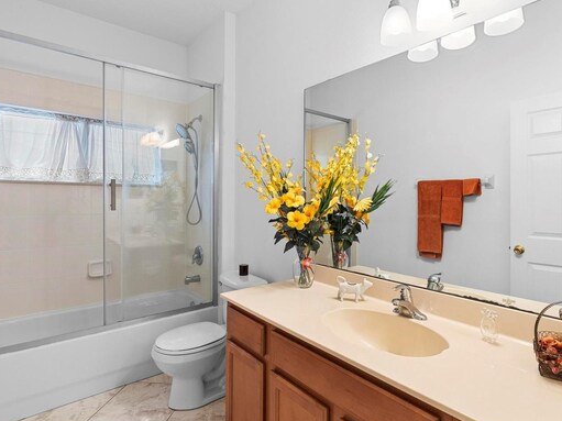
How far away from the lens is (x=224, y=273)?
2590 mm

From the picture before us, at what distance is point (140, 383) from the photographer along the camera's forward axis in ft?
7.72

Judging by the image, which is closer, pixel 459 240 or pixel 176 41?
pixel 459 240

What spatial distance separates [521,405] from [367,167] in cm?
110

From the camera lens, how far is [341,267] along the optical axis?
5.62ft

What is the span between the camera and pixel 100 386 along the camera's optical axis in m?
2.23

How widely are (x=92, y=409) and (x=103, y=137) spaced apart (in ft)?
5.62

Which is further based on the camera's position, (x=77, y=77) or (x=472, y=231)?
(x=77, y=77)

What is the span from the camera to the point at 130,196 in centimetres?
245

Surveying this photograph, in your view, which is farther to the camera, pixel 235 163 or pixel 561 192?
pixel 235 163

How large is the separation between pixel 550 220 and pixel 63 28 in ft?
11.4

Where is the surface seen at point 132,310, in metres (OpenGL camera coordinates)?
(-1.05, -0.72, -2.47)

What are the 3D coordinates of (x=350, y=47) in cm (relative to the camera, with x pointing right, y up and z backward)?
(37, 86, -170)

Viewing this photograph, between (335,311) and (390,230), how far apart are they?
457 millimetres

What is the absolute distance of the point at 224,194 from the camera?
8.85 ft

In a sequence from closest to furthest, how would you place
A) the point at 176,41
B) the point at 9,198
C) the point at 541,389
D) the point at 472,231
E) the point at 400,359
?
1. the point at 541,389
2. the point at 400,359
3. the point at 472,231
4. the point at 9,198
5. the point at 176,41

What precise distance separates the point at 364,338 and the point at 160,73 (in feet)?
7.59

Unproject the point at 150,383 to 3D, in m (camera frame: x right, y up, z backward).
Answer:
(-0.88, -1.18, -2.35)

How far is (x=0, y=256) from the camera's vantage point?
256cm

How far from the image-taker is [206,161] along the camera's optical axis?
108 inches

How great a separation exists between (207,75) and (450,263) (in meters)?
2.57

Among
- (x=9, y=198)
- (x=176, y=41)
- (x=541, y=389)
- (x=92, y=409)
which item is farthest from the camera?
(x=176, y=41)

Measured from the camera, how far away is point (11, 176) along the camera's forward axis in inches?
100
